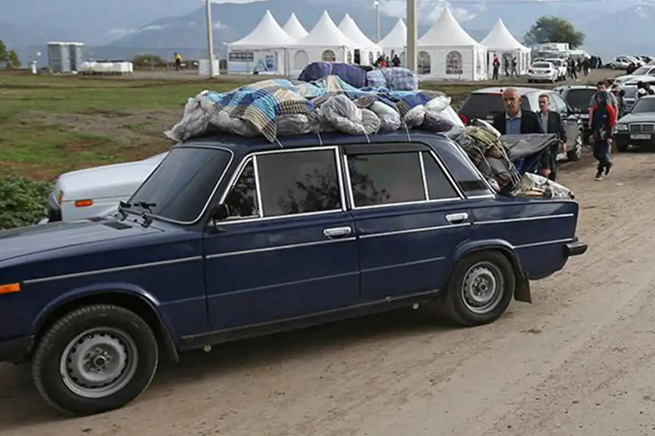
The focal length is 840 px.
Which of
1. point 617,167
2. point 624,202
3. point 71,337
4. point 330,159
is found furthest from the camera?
point 617,167

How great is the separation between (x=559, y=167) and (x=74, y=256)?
15056mm

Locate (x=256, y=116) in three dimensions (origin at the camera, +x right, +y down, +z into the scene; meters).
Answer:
(-0.51, -0.73, 6.10)

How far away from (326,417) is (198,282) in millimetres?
1240

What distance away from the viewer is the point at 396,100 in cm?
707

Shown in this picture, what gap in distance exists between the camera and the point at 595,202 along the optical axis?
13844mm

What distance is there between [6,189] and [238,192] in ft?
19.0

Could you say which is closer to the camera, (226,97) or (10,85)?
(226,97)

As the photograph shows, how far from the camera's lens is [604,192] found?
14.9 m

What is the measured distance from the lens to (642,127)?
21.2 m

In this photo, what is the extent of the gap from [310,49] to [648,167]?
46.0 metres

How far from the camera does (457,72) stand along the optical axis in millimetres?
57314

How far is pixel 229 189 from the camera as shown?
5869 mm

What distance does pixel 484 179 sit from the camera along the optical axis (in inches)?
280

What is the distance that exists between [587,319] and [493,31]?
6474 cm

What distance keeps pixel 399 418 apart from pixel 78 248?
226 centimetres

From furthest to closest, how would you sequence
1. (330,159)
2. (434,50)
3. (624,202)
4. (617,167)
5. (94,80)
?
(434,50)
(94,80)
(617,167)
(624,202)
(330,159)

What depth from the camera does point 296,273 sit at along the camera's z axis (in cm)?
600

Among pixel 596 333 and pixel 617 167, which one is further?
pixel 617 167

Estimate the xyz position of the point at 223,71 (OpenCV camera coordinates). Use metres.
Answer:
(-8.61, -12.21, 70.53)

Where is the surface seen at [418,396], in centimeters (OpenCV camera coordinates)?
(60, 117, 552)

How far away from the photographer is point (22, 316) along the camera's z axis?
507cm

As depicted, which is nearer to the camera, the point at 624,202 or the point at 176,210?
the point at 176,210
